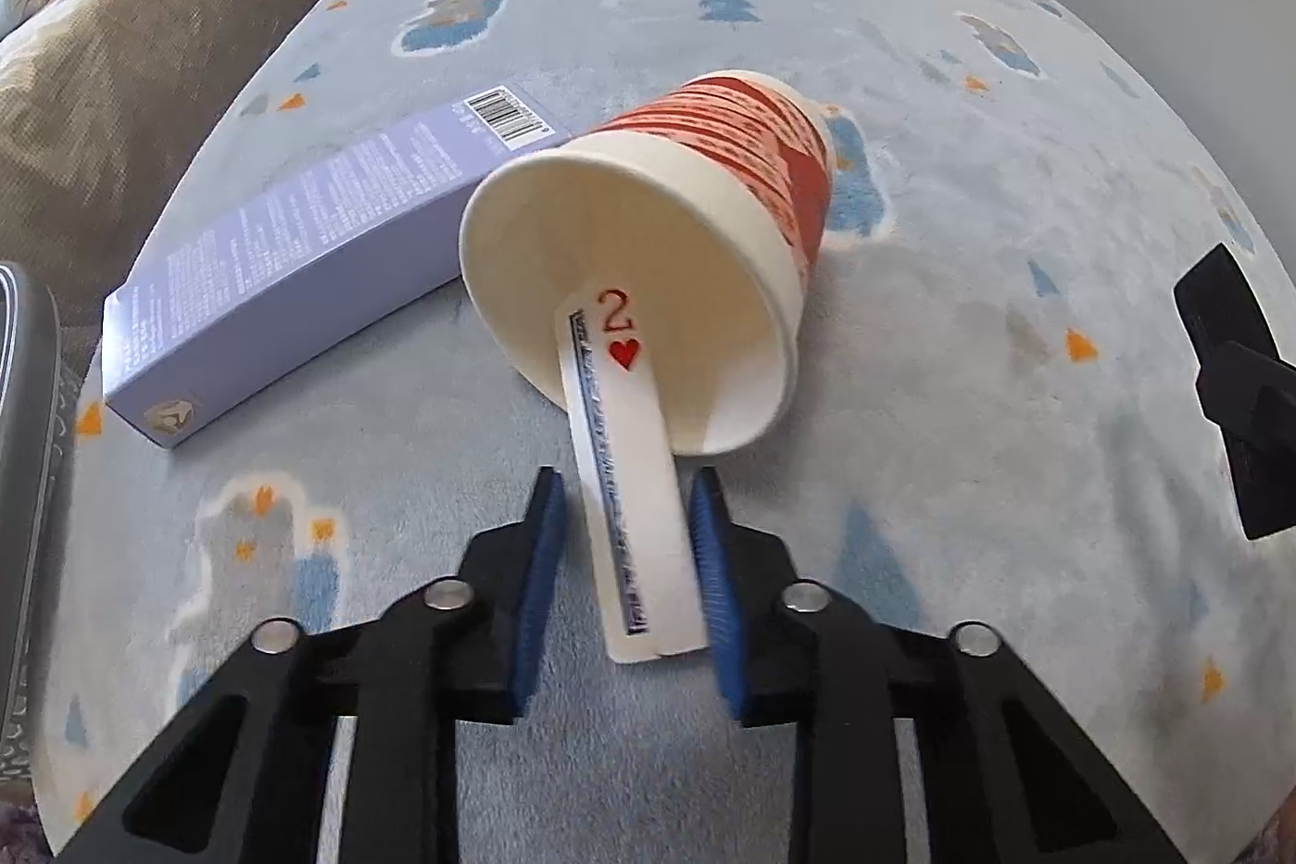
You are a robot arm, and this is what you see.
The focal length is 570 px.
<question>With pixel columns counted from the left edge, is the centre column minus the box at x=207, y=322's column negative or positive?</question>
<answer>positive</answer>
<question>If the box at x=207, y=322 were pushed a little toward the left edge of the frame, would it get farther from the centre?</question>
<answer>yes</answer>
